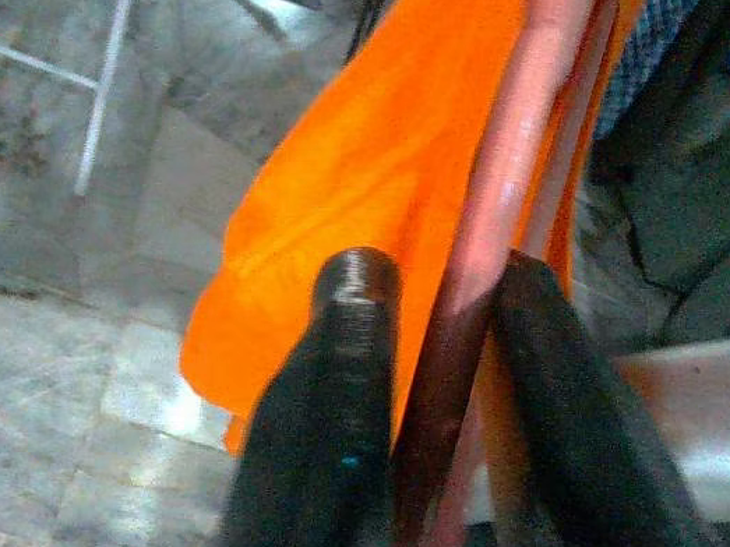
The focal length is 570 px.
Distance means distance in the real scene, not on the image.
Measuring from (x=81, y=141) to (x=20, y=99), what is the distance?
0.147 metres

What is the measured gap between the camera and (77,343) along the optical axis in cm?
82.4

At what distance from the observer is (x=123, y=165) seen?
1.035 m

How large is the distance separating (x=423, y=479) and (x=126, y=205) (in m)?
1.004

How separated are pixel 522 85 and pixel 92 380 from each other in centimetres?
84.1

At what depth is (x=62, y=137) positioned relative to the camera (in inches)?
40.63

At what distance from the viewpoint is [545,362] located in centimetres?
6.8

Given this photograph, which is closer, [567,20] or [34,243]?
[567,20]

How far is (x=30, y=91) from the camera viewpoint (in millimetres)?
1077

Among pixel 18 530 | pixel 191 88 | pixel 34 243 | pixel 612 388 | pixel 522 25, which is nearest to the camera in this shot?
pixel 612 388

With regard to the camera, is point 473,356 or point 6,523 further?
point 6,523

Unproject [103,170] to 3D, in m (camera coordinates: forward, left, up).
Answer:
(1.015, 0.462, 0.182)

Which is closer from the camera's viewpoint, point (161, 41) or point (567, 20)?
point (567, 20)

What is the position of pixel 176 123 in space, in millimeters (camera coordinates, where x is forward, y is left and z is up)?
(1143, 378, 302)

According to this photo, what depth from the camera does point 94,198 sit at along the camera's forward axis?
972 millimetres

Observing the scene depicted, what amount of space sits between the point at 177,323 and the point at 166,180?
0.301 m

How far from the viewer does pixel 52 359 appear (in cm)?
80.1

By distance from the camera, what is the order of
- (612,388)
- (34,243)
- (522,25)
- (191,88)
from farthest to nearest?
1. (191,88)
2. (34,243)
3. (522,25)
4. (612,388)

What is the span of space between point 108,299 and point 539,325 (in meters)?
0.903

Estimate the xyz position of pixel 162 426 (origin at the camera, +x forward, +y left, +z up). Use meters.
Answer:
(0.802, 0.278, -0.211)

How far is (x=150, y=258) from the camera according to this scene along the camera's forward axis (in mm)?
939

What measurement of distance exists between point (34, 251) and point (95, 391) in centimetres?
25.6

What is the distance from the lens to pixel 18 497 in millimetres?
702
